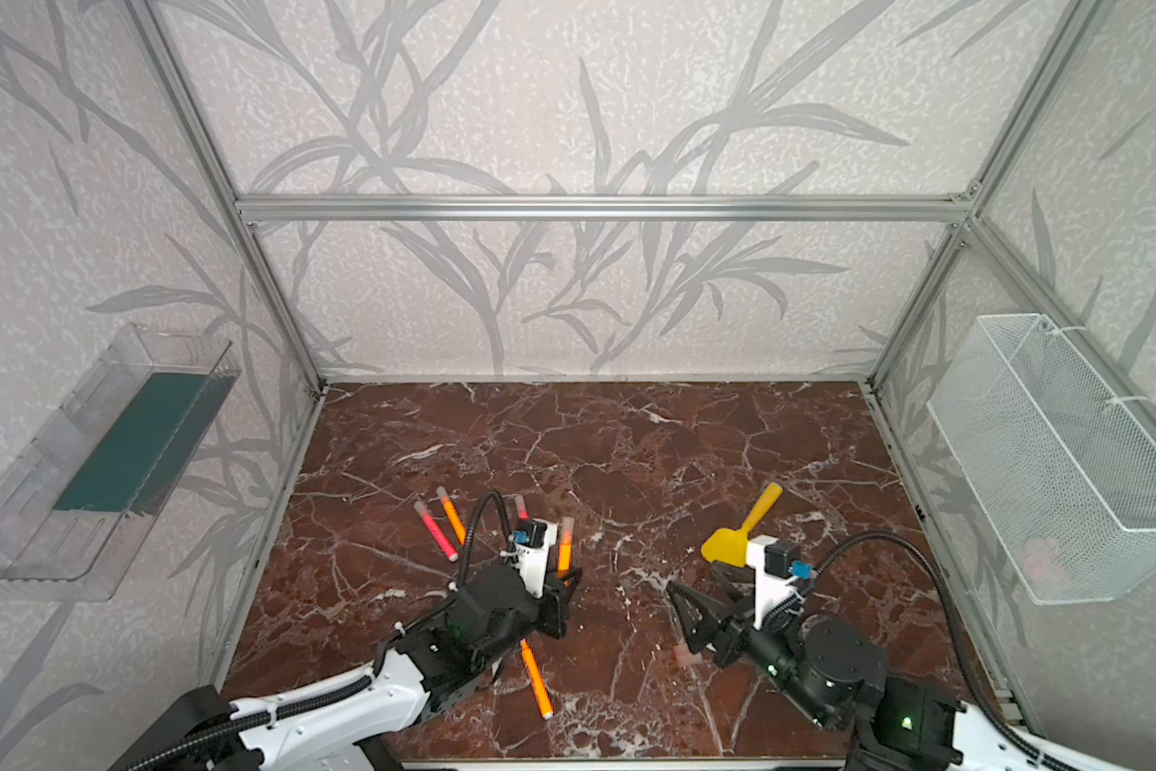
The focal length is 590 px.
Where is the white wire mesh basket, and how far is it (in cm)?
(1087, 498), 63.4 cm
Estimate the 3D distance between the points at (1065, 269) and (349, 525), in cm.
115.0
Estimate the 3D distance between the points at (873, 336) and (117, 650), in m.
1.35
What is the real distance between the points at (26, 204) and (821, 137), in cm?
102.4
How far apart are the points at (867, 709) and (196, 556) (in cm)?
91.8
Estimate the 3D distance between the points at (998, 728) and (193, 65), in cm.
121.8
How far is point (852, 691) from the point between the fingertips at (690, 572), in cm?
21.7
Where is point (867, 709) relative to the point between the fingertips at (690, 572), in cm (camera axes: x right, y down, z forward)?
12.4, 8.2, -17.5
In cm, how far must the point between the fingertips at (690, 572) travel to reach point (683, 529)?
31.0
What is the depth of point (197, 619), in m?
0.90
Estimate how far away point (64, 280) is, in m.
0.67
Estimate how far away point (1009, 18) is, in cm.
78.6
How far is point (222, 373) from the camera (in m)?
0.77
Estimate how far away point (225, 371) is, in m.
0.77
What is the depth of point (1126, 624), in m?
0.73
